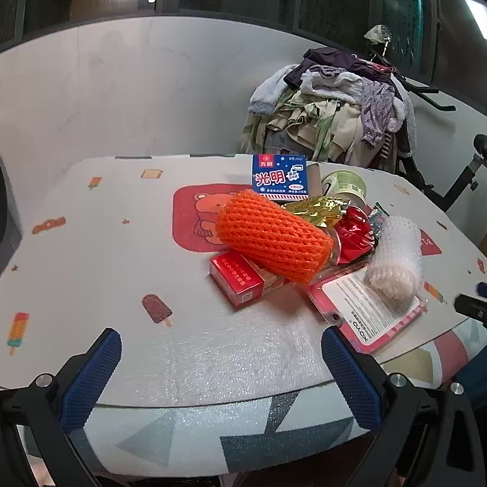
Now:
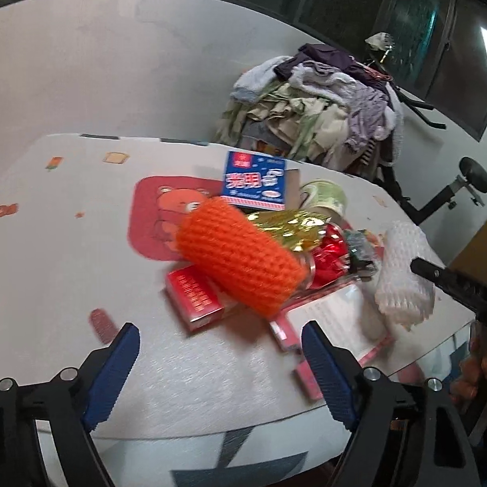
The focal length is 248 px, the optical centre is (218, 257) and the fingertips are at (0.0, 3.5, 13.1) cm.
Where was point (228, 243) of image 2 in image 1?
[260, 223]
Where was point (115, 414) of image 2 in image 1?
[167, 385]
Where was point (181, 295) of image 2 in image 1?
[224, 275]
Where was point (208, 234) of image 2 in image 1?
[242, 219]
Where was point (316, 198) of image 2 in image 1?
[336, 186]
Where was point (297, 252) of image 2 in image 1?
[323, 228]
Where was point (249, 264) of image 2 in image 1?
[281, 238]
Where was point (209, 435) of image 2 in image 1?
[256, 400]
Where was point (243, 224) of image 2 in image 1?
[272, 207]
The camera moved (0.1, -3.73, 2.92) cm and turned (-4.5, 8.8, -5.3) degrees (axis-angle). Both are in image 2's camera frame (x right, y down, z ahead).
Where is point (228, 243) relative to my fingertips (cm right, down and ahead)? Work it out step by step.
Same point in image 1: (260, 223)
Lens distortion: small
With the camera's turn undone = (260, 223) rotated by (4.5, -8.8, 5.3) degrees = (226, 206)
Disparity in y = 206 - 243 = -37 px
Pixels from centre = 206 - 257 = -51 px
Depth = (focal length * move down - pixels from centre * move ahead) / disparity = (248 * (-3.73) - (-51) * 2.92) / (-37) = (-925.04 - (-148.92)) / (-37) = -776.12 / (-37) = 21.0 cm
Right of the camera = (x - centre x) * depth / focal length = (228 - 218) * 21.0 / 248 = 0.8 cm
Down from the camera = (y - centre y) * depth / focal length = (243 - 257) * 21.0 / 248 = -1.2 cm
Offset = (right, down, depth) - fingertips = (0.8, -1.2, 21.0) - (0.0, 3.5, 13.1) = (0.8, -4.7, 7.9) cm
Between the fingers? no
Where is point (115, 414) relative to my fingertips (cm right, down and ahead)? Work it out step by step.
Same point in image 1: (167, 385)
Lens distortion: too large to triangulate
Depth by eye: about 15.2 cm
Right of the camera: about -8.1 cm
Down from the camera: about 12.2 cm
Offset = (right, down, depth) - fingertips = (-8.1, 12.2, 15.2) - (0.0, 3.5, 13.1) = (-8.1, 8.7, 2.1) cm
Between the fingers? no
